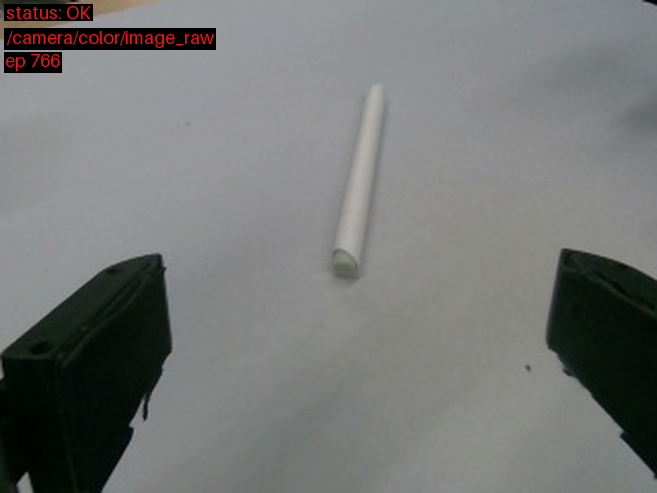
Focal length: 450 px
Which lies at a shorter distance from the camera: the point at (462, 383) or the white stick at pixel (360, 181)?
the point at (462, 383)

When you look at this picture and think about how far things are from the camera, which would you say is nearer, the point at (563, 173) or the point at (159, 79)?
the point at (563, 173)

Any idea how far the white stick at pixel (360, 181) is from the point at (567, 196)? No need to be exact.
4 in

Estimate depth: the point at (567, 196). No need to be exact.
9 in

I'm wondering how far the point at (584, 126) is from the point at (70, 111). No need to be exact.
12 in

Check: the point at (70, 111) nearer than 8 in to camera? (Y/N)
N

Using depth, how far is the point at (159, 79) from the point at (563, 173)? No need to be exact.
10 in

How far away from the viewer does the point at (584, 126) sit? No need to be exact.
11 in

